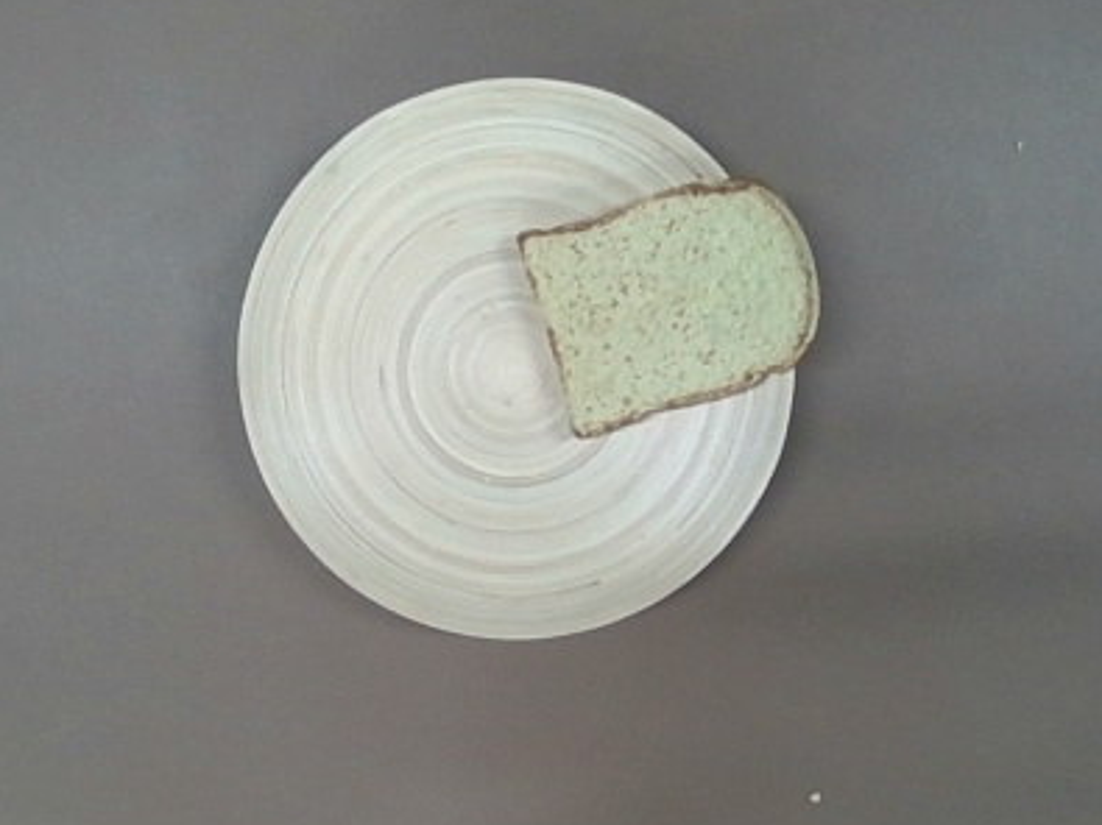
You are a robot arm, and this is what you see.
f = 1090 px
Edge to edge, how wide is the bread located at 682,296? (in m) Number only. 0.140
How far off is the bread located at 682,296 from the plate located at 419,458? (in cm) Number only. 17.2
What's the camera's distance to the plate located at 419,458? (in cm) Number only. 62.1
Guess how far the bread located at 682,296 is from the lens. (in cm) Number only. 56.4
